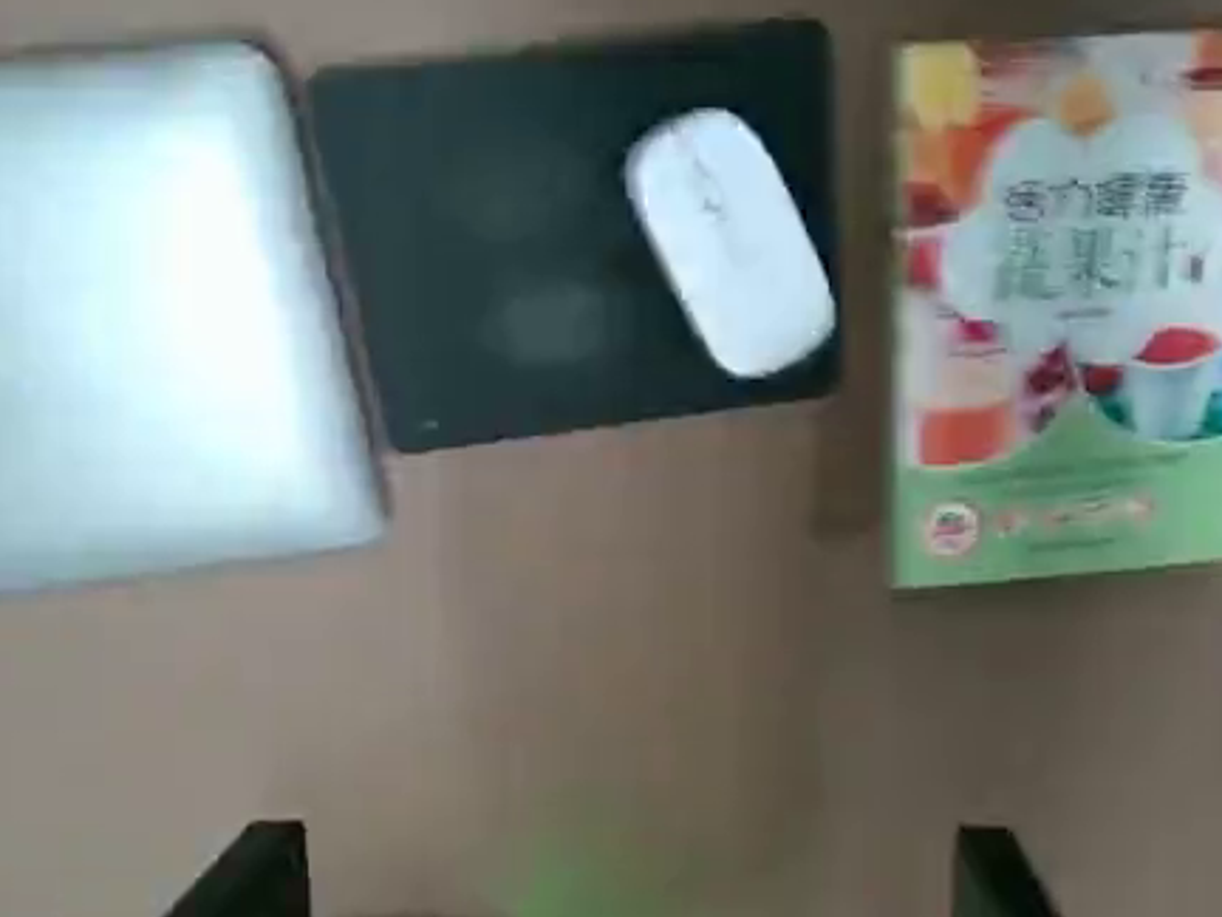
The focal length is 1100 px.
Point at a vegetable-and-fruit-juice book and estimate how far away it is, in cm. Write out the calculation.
Pixel: (1084, 208)
Edges: (1094, 570), (1101, 38)
Apparent span = √((1101 − 1094)² + (570 − 38)²) = 532 px
Physical span ≈ 24.3 cm
Depth = focal length × physical span ÷ apparent span = 1100 × 24.3 ÷ 532 = 50.2 cm
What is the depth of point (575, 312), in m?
0.471
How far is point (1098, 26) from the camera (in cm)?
45.9
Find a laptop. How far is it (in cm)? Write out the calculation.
Pixel: (74, 372)
Edges: (42, 58), (88, 579)
Apparent span = √((88 − 42)² + (579 − 58)²) = 523 px
Physical span ≈ 21.6 cm
Depth = focal length × physical span ÷ apparent span = 1100 × 21.6 ÷ 523 = 45.4 cm
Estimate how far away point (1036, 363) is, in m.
0.500
